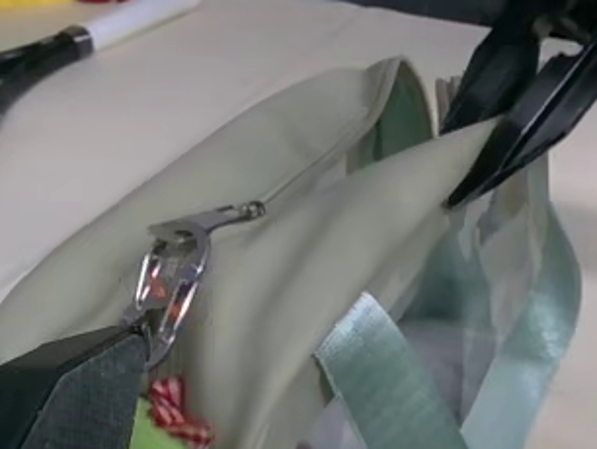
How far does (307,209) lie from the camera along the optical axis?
0.174 metres

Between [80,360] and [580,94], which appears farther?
[580,94]

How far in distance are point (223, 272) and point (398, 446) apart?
0.184 ft

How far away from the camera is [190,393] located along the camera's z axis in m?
0.134

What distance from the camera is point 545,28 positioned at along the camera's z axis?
0.236 metres

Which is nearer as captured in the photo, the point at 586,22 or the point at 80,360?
the point at 80,360

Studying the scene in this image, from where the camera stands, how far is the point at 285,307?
150mm

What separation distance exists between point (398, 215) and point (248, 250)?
3.9 centimetres

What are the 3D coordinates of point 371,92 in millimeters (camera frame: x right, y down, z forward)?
(21, -37, 220)

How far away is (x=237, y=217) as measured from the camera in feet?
0.549

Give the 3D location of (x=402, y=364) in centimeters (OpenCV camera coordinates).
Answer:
(2.2, 3.0, 16.3)

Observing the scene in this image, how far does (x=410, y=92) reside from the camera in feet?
0.724

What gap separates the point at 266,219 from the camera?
17.3cm

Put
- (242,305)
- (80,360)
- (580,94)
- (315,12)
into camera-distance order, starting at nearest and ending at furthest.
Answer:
1. (80,360)
2. (242,305)
3. (580,94)
4. (315,12)

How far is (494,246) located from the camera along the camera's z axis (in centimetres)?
22.3

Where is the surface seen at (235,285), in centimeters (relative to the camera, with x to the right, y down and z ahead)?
(-1.2, 1.2, 15.2)

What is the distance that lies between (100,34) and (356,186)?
57.5 cm

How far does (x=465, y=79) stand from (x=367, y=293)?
10.7 cm

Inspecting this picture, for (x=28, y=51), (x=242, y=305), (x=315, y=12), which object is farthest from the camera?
(x=315, y=12)

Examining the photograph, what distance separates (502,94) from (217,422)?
15.0cm

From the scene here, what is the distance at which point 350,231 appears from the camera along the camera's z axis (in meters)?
0.170

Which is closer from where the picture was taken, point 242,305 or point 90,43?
point 242,305

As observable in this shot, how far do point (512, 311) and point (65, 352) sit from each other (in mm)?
174
